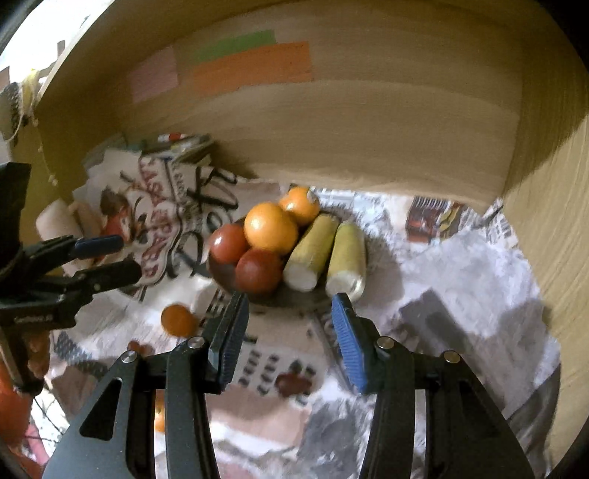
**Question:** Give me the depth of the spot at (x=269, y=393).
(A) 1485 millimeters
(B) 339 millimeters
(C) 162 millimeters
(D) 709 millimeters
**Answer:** C

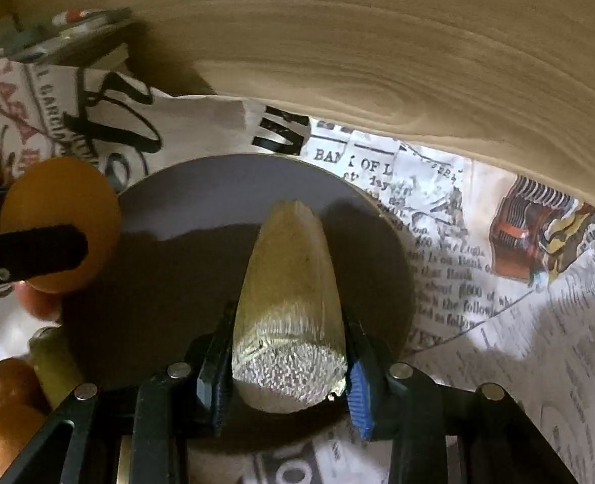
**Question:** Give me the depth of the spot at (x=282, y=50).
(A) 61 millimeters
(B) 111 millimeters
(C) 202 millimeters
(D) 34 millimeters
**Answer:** C

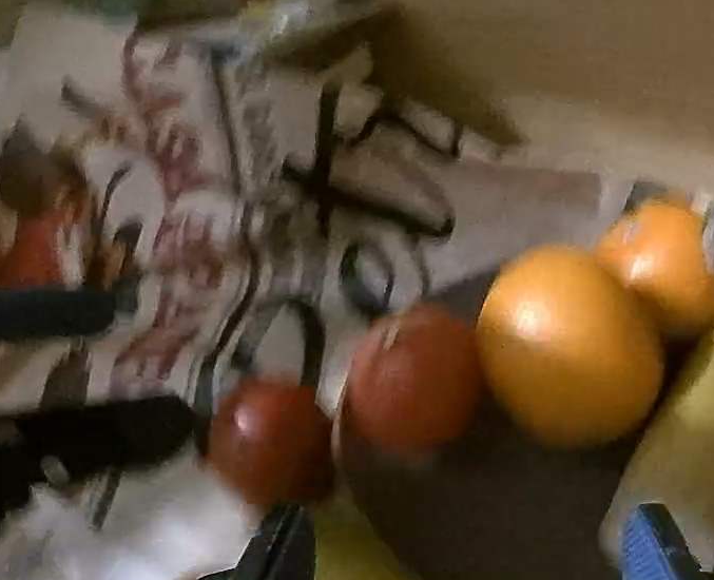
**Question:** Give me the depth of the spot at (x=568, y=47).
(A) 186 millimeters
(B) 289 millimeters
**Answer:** B

